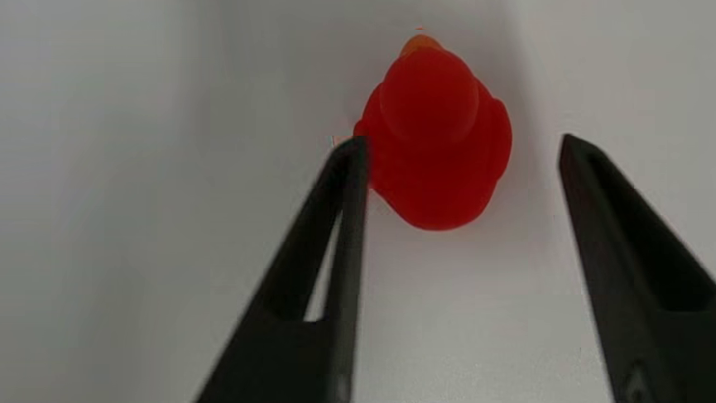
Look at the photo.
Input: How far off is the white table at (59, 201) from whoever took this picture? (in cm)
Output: 19.0cm from the camera.
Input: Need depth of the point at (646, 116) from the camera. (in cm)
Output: About 17.1cm from the camera.
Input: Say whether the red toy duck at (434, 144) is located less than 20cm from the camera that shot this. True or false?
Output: true
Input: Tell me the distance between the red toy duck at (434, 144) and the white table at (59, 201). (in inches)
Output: 5.1in or so.
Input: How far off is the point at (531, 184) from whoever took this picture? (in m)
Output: Its depth is about 0.174m.
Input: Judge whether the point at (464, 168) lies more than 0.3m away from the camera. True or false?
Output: false
